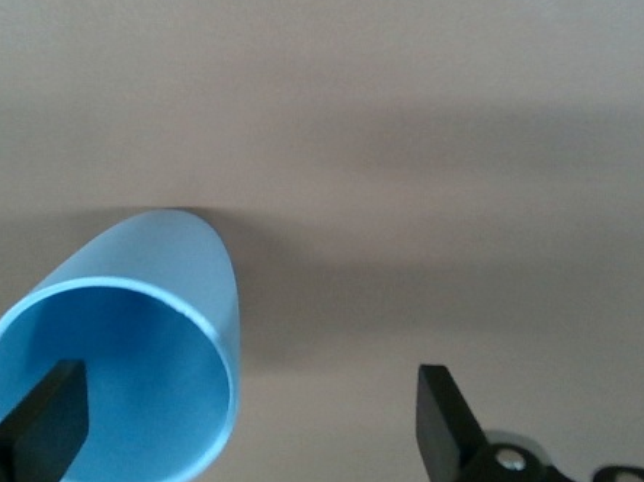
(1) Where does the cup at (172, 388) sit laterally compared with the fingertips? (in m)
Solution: left: 0.04 metres
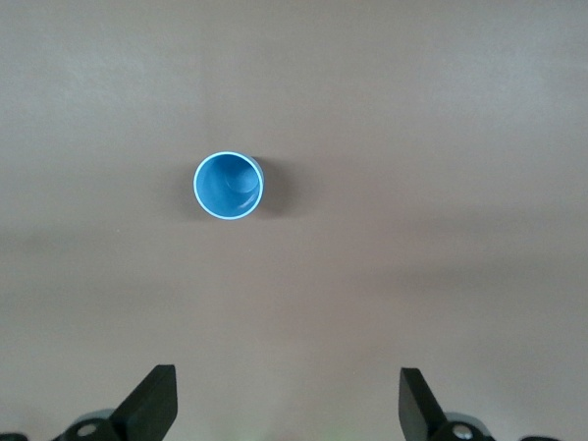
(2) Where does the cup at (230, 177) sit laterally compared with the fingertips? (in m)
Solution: left: 0.10 metres
